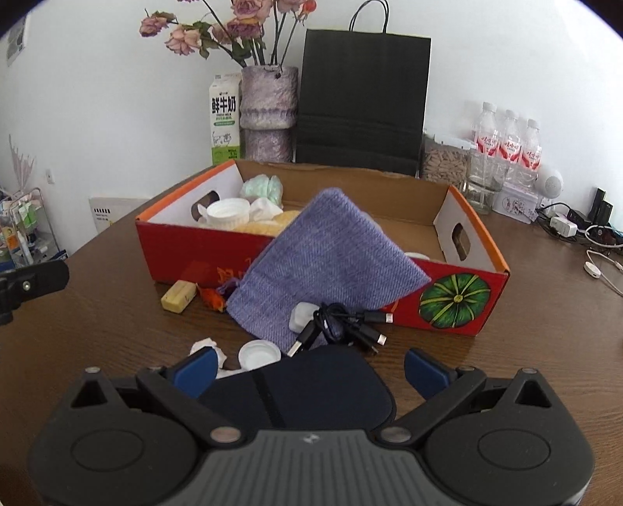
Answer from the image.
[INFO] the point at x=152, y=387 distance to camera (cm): 7
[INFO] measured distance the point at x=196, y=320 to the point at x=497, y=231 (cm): 48
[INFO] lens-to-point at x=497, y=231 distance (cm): 42
